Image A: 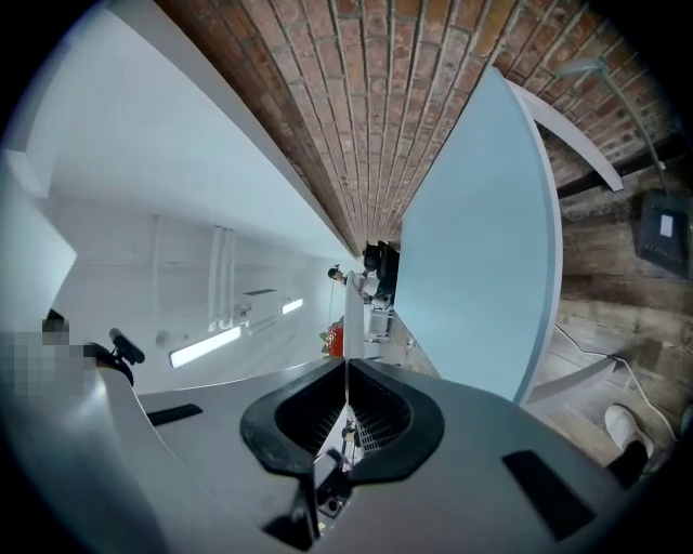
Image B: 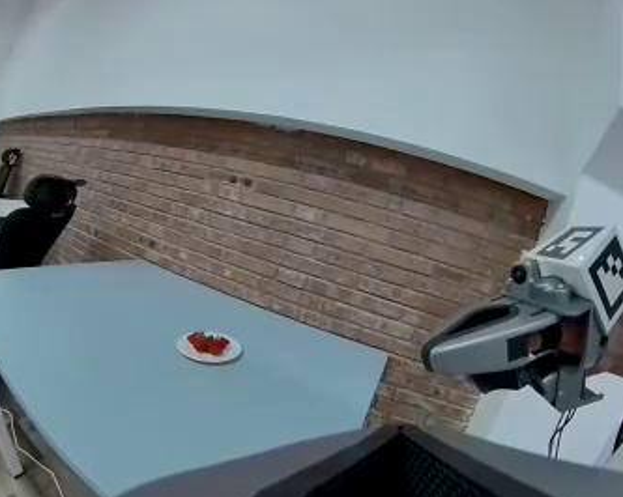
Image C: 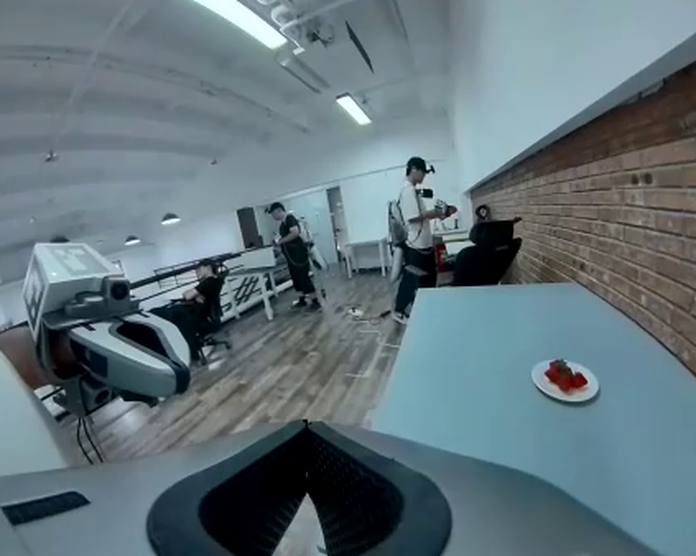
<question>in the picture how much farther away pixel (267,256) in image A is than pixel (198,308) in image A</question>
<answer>144 cm</answer>
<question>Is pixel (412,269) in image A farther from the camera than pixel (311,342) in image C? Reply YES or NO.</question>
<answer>NO</answer>
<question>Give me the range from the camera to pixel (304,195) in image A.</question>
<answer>90 cm</answer>
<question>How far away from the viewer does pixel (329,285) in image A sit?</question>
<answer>530 cm</answer>
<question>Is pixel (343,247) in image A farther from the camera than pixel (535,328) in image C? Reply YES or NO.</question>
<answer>YES</answer>
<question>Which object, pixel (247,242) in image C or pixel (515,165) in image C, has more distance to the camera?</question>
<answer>pixel (247,242) in image C</answer>
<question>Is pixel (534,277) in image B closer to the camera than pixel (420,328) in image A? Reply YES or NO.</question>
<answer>YES</answer>
